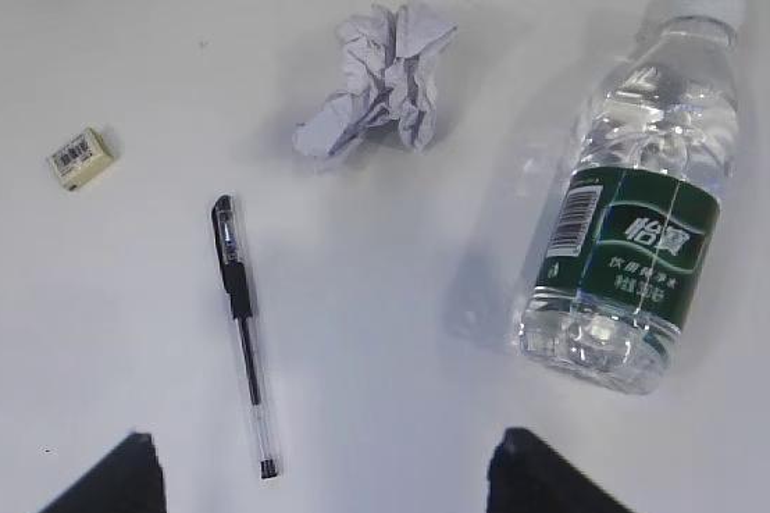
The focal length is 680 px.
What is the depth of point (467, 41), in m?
0.359
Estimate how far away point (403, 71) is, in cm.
31.8
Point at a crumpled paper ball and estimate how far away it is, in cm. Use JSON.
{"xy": [381, 82], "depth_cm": 32.1}
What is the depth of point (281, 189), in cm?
37.1
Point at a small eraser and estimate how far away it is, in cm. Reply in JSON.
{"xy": [77, 156], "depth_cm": 39.2}
